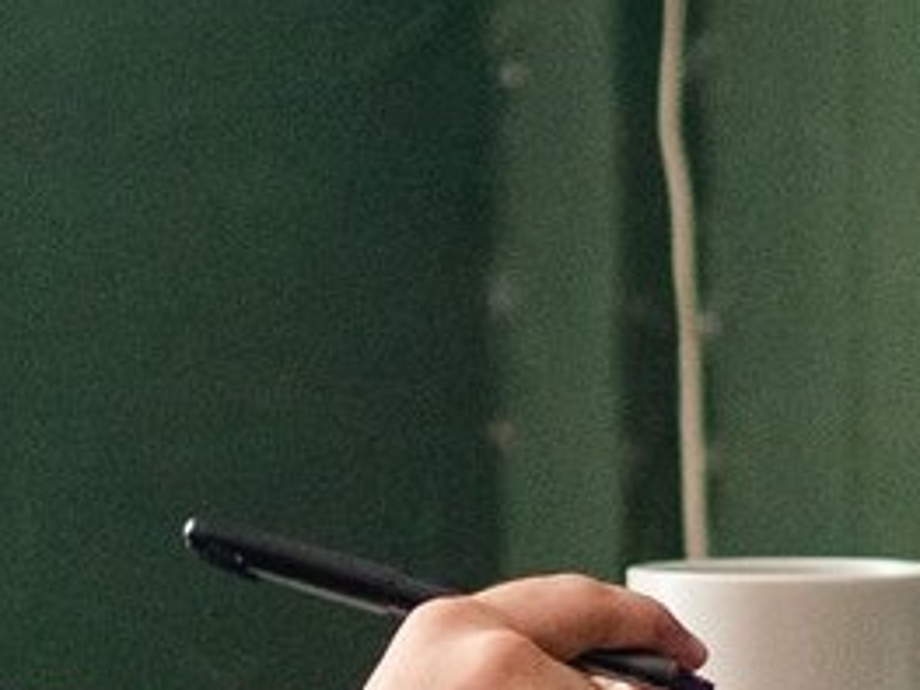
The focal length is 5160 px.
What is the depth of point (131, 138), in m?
1.759
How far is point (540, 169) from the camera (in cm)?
188.2
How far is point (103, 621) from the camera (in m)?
1.761
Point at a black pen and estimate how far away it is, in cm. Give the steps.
Location: (393, 597)
Edge pixels: (183, 534), (708, 688)
Apparent span = sqrt((708 - 183)^2 + (688 - 534)^2) = 547 px
Real span ≈ 15.0 cm
Depth = focal length * real span / apparent span = 5160 * 15.0 / 547 = 141.5 cm
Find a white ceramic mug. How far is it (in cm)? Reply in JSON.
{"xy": [820, 656], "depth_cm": 142.5}
